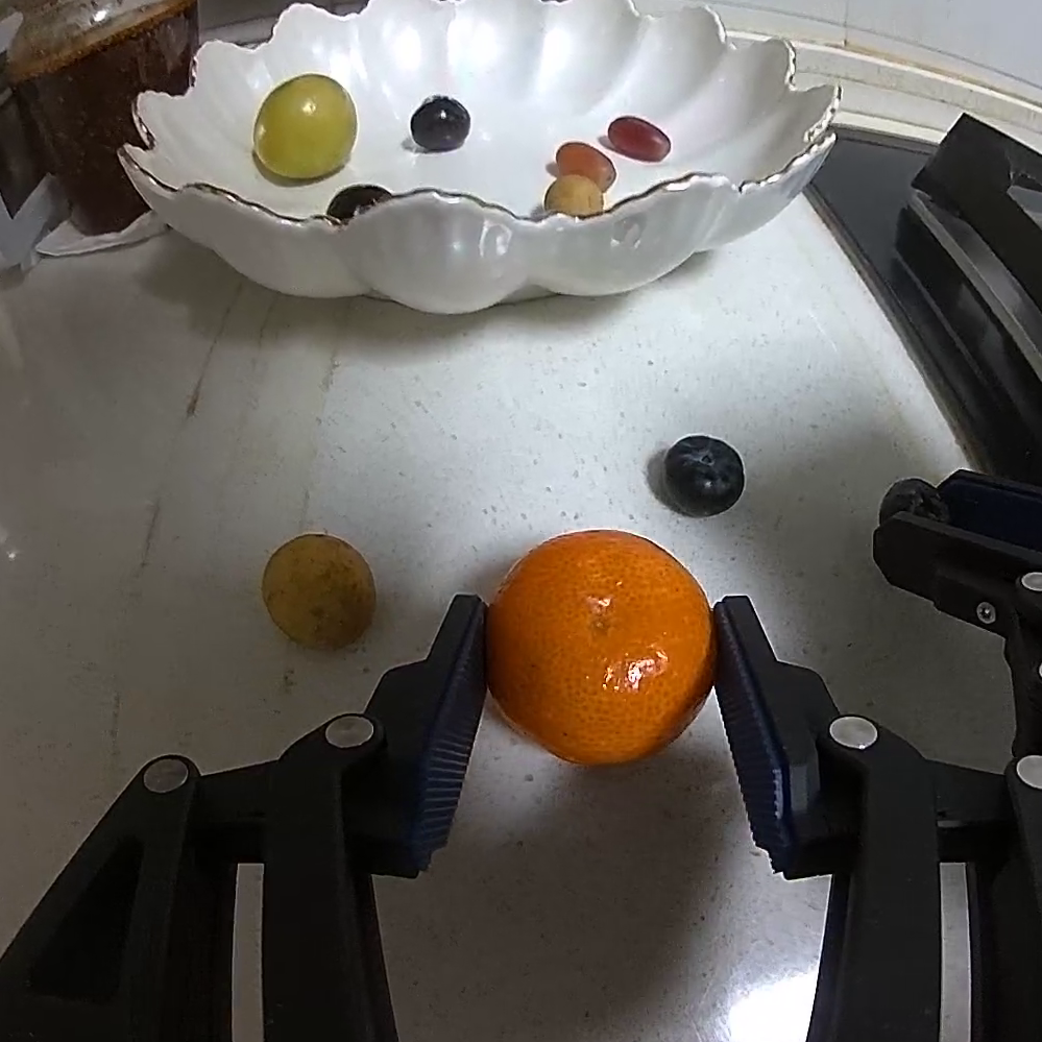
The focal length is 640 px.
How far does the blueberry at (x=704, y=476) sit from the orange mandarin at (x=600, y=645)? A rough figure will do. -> 7 centimetres
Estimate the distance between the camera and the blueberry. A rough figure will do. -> 17 centimetres
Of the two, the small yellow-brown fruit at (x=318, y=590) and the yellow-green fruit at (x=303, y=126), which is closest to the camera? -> The small yellow-brown fruit
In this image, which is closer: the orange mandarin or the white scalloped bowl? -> The orange mandarin
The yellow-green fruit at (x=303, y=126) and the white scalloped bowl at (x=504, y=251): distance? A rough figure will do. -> 15 centimetres
